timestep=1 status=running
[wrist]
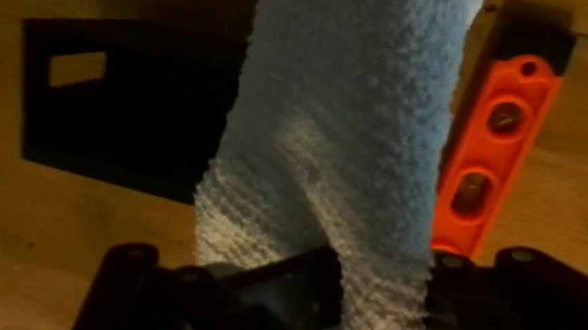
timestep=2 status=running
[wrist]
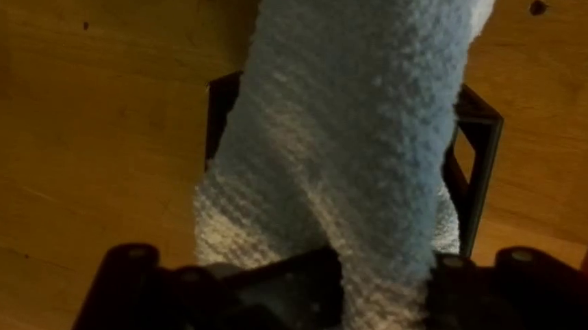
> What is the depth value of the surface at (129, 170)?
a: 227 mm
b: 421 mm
b
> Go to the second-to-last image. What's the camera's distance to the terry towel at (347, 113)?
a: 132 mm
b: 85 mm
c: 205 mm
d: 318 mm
a
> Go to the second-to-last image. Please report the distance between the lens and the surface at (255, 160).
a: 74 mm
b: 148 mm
b
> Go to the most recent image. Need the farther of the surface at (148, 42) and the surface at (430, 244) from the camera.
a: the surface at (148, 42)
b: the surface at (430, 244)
a
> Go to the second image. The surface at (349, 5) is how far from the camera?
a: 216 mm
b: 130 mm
b
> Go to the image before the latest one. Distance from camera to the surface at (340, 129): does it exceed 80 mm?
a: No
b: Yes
b
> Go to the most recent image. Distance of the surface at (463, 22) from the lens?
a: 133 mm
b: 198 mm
a
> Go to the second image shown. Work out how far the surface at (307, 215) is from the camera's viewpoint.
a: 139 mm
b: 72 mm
a
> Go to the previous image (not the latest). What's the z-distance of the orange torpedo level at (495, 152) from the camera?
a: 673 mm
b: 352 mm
b
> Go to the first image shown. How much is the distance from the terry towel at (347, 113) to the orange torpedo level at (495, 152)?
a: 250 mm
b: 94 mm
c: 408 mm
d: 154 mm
a
